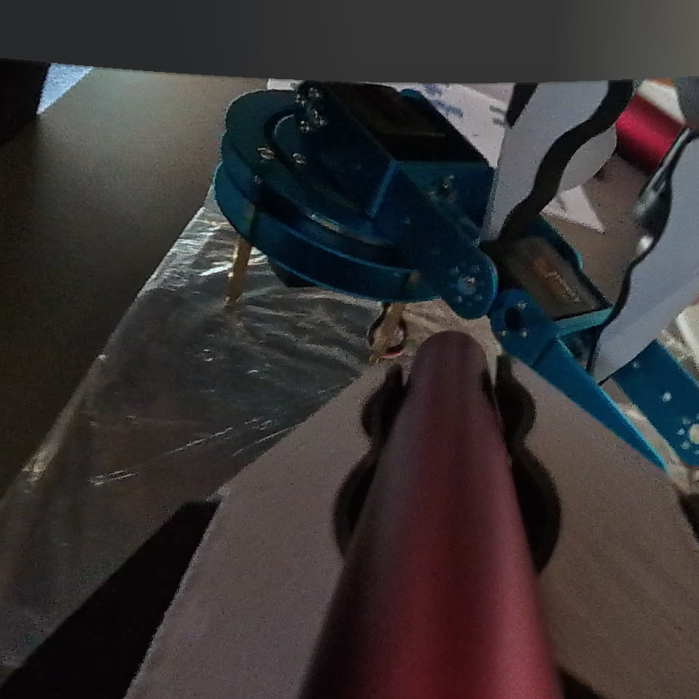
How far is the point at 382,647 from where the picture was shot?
0.170ft

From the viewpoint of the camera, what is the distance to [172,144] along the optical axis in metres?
0.423

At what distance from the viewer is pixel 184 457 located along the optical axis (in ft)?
0.828

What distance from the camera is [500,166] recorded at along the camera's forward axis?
245 mm

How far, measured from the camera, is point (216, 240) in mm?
362

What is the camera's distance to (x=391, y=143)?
0.914 feet

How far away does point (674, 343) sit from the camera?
434mm

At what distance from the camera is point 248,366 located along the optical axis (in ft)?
0.980
